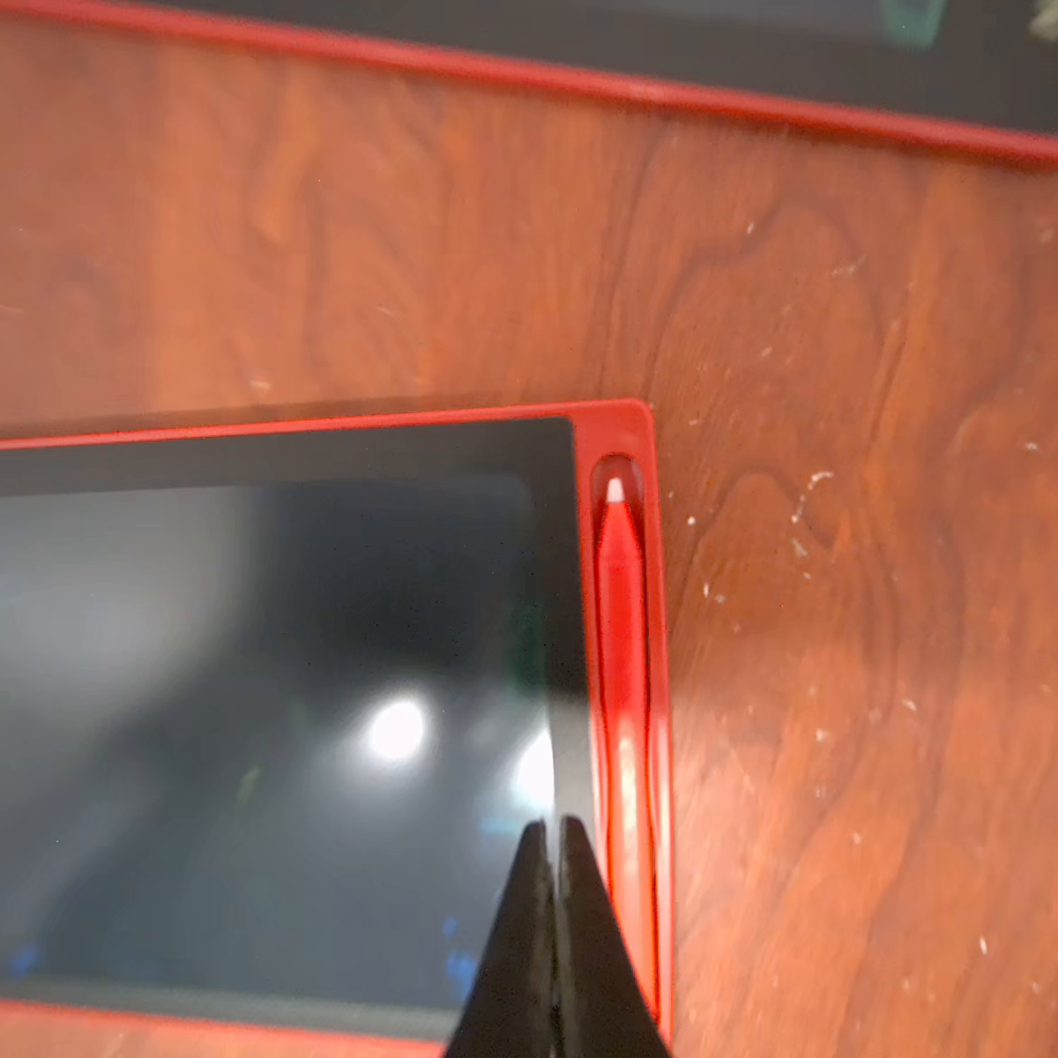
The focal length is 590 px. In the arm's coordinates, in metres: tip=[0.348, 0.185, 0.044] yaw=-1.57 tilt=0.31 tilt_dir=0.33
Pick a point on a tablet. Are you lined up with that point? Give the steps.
Tablet: at (196, 681)
Where the gripper would land: (585, 755)
Error right in the picture ≈ -0.088 m
Error up in the picture ≈ 0.010 m
Picture right, in the arm's axes = (cos(yaw), sin(yaw)) = (cos(-1.57), sin(-1.57)) = (0.001, -1.000)
Picture up, in the arm's axes = (-sin(yaw), cos(yaw)) = (1.000, 0.001)
Move = error right · picture right + error up · picture up = -0.088 · (0.001, -1.000) + 0.010 · (1.000, 0.001) = (0.010, 0.088) m
Goal = tip + move = (0.348, 0.185) + (0.010, 0.088) = (0.358, 0.273) m
Distance to move = √(0.010² + 0.088²) = 0.089 m
Lined up (within 0.02 m)? 0.089 ≥ 0.02, so no
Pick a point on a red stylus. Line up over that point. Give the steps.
Red stylus: at (619, 563)
Where the gripper would land: (585, 755)
Error right in the picture ≈ 0.006 m
Error up in the picture ≈ 0.040 m
Picture right, in the arm's axes = (cos(yaw), sin(yaw)) = (cos(-1.57), sin(-1.57)) = (0.001, -1.000)
Picture up, in the arm's axes = (-sin(yaw), cos(yaw)) = (1.000, 0.001)
Move = error right · picture right + error up · picture up = 0.006 · (0.001, -1.000) + 0.040 · (1.000, 0.001) = (0.040, -0.006) m
Goal = tip + move = (0.348, 0.185) + (0.040, -0.006) = (0.388, 0.179) m
Distance to move = √(0.040² + (-0.006)²) = 0.040 m
Lined up before the move (within 0.02 m)? 0.040 ≥ 0.02, so no
